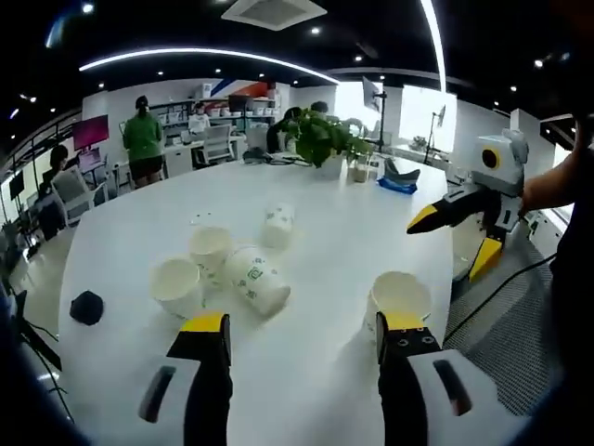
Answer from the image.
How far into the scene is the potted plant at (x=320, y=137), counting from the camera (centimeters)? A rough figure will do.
71 cm
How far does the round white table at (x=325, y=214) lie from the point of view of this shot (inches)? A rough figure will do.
21 in
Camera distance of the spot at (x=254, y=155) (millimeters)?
1056 mm
